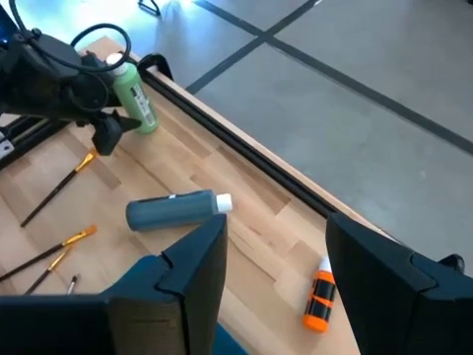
### Suppose wrapping paper unrolled sideways across the frame reached the white cap at (223, 198) first and the orange bottle at (317, 312) second. Which edge, right or left, did it start at?
left

### If the photo is trimmed a little at a time from the top, which of the grey-blue bottle at (174, 210) or the green bottle at (127, 85) gets cut off first?
the green bottle

### Cropping away the half of the image without the green bottle at (127, 85), which half would be kept, right or left?
left

### Would turning the camera right reduce the error in centring the orange bottle at (317, 312)?
yes

### Calling sorted(objects, key=lambda o: o.y) on pixel coordinates with y pointing down, which is first, the green bottle at (127, 85) or the orange bottle at (317, 312)?
the green bottle

### If the green bottle at (127, 85) were dragged vertically to the bottom of the photo, would the bottom-left quarter contain it?
yes

